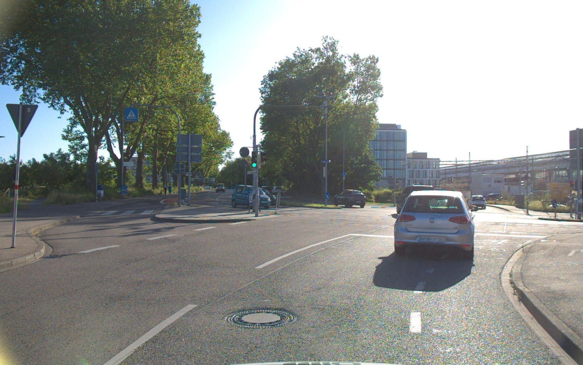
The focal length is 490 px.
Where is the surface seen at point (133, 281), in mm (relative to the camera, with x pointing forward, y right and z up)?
(7773, -2588, -1531)

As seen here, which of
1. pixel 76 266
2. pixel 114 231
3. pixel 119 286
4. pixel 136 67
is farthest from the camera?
pixel 136 67

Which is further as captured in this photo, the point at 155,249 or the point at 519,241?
the point at 519,241

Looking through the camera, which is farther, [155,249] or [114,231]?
[114,231]

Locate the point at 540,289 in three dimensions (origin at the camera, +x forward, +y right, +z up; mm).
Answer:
(6904, 3441, -1474)

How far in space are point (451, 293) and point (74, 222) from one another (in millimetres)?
17498

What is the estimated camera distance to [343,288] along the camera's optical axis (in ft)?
24.1

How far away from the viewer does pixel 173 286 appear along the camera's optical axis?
286 inches

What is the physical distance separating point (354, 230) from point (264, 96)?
60.7m

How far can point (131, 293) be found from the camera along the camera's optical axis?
6824 mm

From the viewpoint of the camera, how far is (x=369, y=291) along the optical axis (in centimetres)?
711

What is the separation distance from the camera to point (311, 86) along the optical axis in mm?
60352

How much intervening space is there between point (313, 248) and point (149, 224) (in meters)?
9.72

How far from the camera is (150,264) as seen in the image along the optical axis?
9.39 m

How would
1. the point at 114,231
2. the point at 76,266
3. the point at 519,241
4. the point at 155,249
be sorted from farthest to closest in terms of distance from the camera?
the point at 114,231
the point at 519,241
the point at 155,249
the point at 76,266

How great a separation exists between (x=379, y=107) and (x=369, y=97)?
241 inches

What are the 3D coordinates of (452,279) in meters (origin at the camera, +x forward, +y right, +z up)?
(8.21, 2.61, -1.59)

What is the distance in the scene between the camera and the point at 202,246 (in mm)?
12179

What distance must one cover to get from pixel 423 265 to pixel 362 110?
61749 mm

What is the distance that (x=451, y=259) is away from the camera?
1041 centimetres

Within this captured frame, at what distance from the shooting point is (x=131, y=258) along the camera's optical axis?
10254 mm

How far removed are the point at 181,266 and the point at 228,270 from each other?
95cm

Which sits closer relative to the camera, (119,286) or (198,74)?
(119,286)
